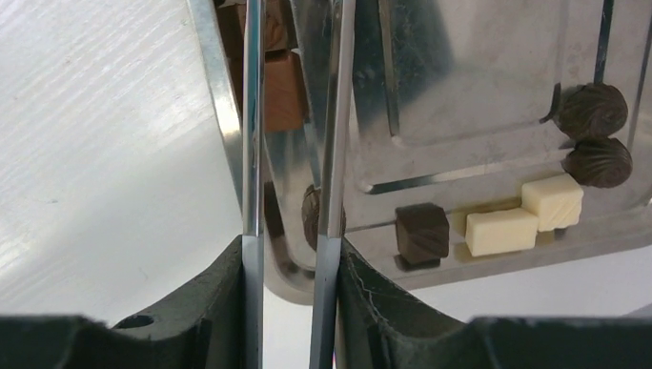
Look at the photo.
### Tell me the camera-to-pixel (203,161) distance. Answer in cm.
approximately 21.4 centimeters

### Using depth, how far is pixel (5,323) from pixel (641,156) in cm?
approximately 29.5 centimeters

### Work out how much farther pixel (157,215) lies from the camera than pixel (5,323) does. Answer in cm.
approximately 19.0 centimeters

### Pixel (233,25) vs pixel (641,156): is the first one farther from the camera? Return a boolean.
false

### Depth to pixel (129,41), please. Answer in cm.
approximately 18.7 centimeters

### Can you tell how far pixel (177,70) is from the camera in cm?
approximately 19.5 centimeters

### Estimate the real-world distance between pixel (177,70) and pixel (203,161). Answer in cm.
approximately 4.8 centimeters

